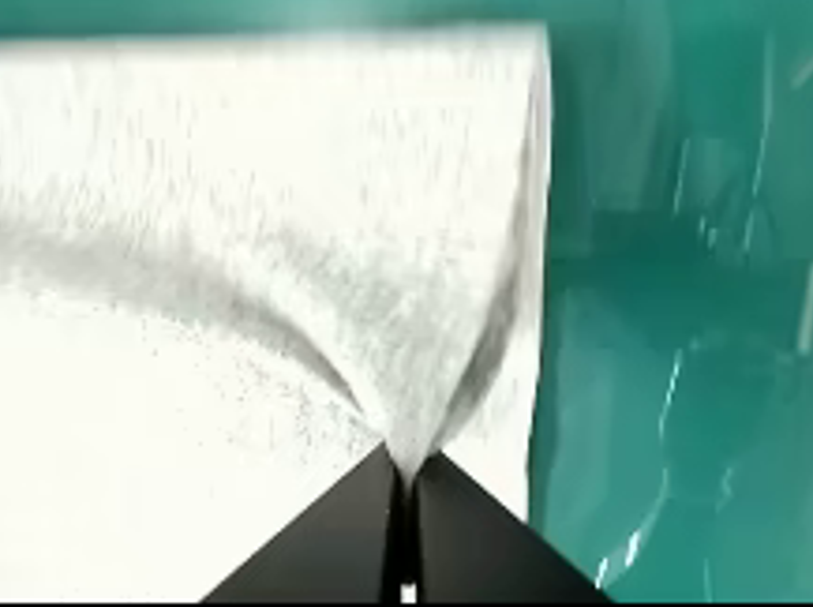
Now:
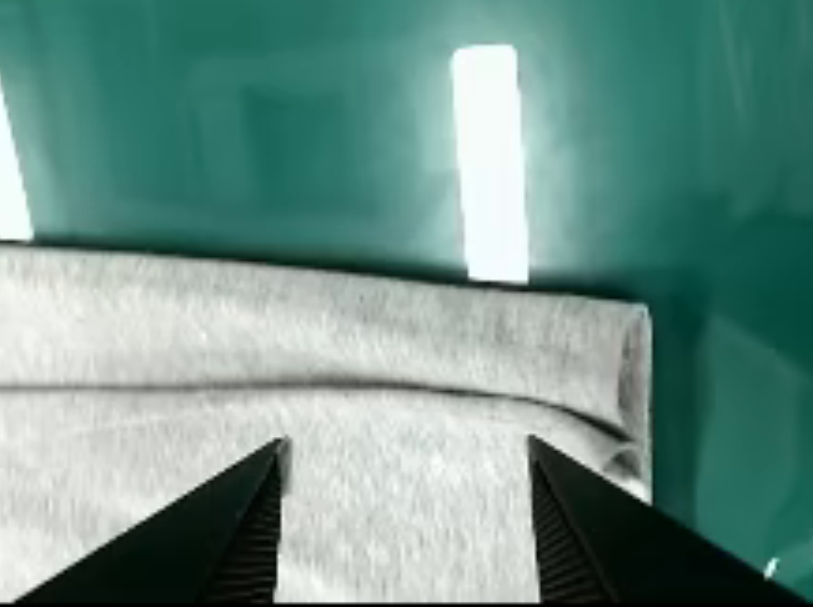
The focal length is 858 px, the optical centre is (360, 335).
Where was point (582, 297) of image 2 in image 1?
moved
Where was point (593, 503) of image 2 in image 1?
on the gripper
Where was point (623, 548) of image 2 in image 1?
on the gripper
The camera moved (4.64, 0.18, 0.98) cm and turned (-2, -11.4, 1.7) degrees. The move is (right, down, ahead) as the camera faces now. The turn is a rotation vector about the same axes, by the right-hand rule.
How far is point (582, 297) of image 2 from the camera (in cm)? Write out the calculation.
In image 1: it moved, so can't triangulate
Depth by eye: about 21.1 cm
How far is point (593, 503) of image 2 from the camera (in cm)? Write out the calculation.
In image 1: it moves with the camera, so can't triangulate
Depth by eye: about 13.5 cm
